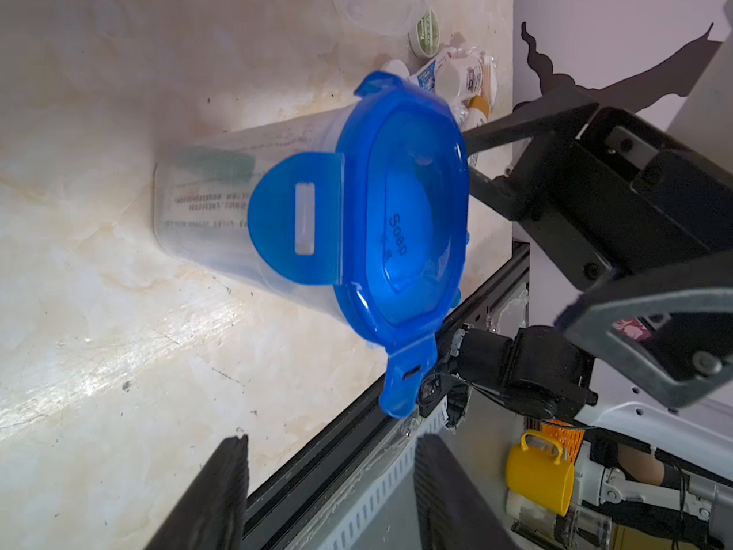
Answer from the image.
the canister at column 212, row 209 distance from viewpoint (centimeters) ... 15.5
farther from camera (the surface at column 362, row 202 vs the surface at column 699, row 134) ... surface at column 699, row 134
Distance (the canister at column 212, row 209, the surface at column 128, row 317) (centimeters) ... 8.9
